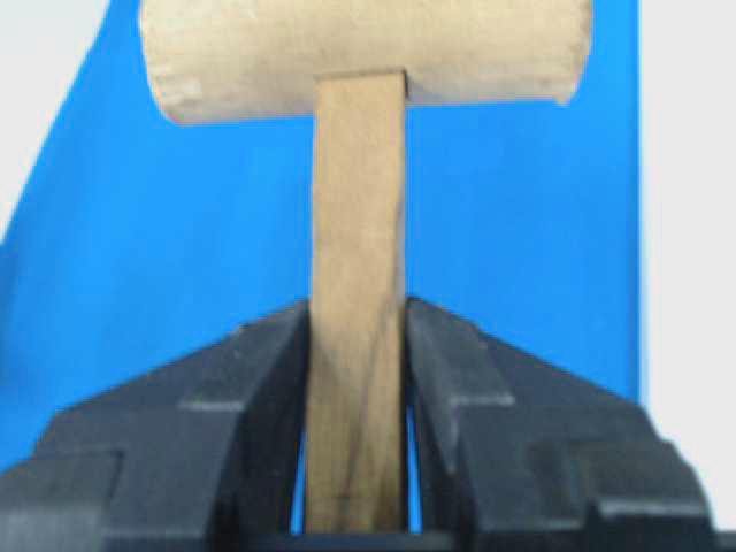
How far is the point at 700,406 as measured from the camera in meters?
0.28

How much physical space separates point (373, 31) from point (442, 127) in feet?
0.72

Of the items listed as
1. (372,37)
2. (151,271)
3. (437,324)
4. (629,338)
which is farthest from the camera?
(151,271)

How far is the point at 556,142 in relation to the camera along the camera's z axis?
1.120 ft

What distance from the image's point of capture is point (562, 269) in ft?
1.02

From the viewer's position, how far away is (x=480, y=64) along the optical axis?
141 millimetres

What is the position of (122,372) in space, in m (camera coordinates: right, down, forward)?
(-0.102, 0.036, 0.315)

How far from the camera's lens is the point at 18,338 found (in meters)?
0.33

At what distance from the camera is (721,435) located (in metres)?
0.27

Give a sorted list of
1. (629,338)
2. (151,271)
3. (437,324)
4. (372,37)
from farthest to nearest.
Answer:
(151,271) → (629,338) → (372,37) → (437,324)

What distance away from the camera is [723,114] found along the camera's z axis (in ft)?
1.09

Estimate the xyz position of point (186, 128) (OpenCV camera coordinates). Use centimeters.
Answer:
(-8.8, -7.9, 37.2)

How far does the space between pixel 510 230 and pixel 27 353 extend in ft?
0.71

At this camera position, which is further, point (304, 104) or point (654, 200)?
point (654, 200)

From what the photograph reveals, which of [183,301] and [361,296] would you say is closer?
[361,296]

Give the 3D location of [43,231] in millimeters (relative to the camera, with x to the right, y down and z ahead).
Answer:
(-152, -26, 355)

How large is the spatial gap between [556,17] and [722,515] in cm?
19.8

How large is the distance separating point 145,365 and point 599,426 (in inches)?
10.52

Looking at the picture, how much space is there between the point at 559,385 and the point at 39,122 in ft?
1.21

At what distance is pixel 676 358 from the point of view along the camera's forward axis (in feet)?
0.94

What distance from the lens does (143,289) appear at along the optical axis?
0.33m

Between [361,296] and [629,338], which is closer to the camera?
[361,296]

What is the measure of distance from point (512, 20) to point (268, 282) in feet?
0.68
